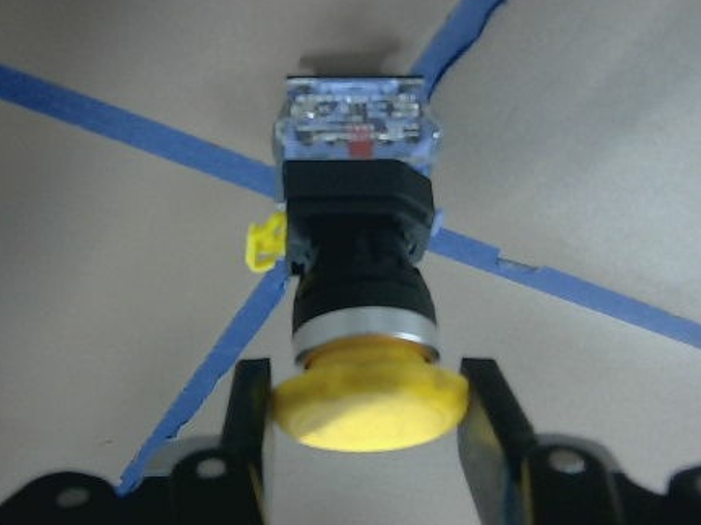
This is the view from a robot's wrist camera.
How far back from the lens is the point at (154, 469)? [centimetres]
11.7 centimetres or so.
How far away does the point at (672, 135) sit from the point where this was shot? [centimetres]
The depth is 20.4 centimetres.
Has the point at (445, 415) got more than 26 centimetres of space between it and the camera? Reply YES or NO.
NO
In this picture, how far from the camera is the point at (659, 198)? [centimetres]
The point at (659, 198) sits about 22.1 centimetres away.
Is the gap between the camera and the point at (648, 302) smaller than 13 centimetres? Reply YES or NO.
NO
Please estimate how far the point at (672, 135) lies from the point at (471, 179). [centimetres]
5.4 centimetres
